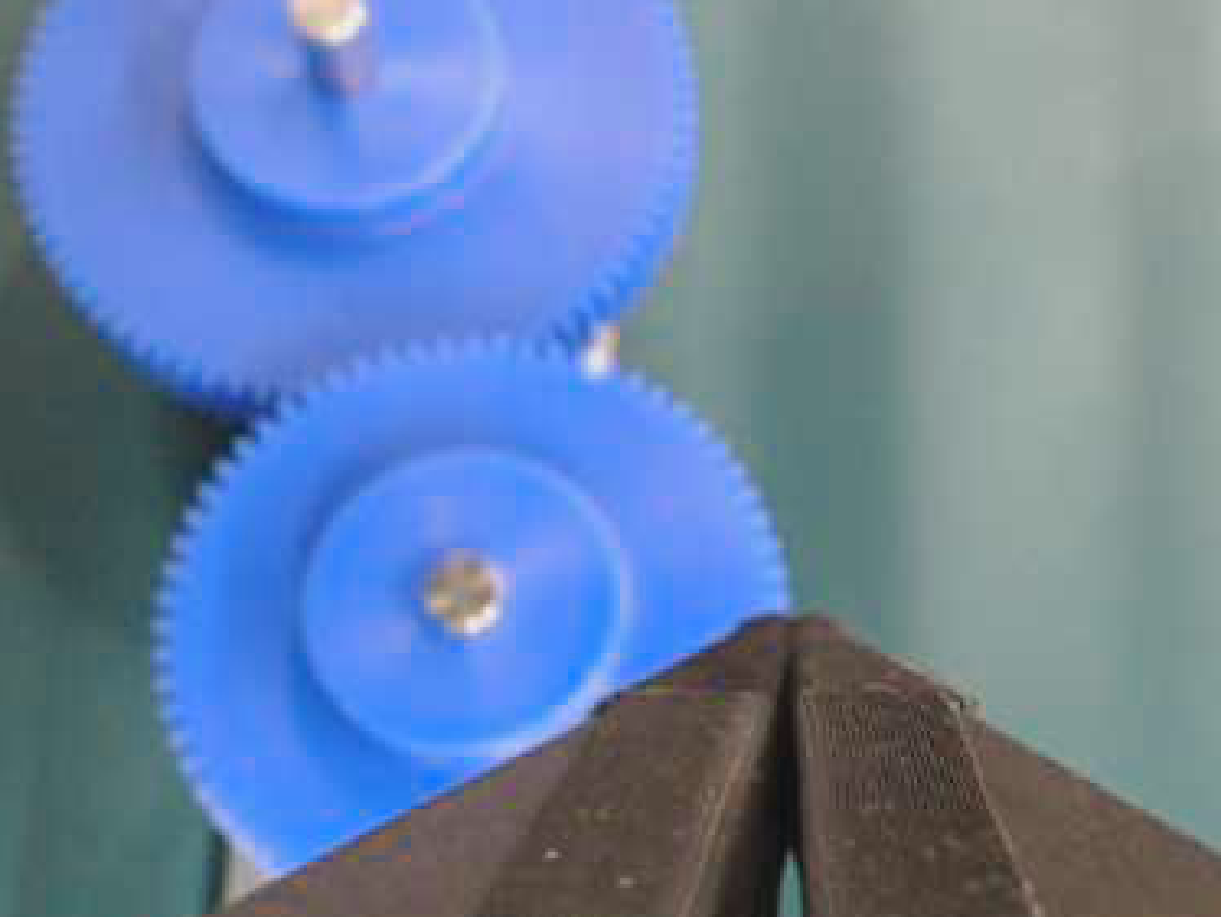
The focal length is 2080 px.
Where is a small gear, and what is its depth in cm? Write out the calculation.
Position in the image: (354, 96)
Endpoints: (14, 175), (683, 37)
Span in pixels = sqrt((683 - 14)**2 + (175 - 37)**2) = 683 px
Physical span ~ 12.6 cm
Depth = focal length * physical span / span in pixels = 2080 * 12.6 / 683 = 38.4 cm
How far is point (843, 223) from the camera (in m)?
0.448
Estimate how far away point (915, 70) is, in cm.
46.3
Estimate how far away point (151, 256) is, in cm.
37.2
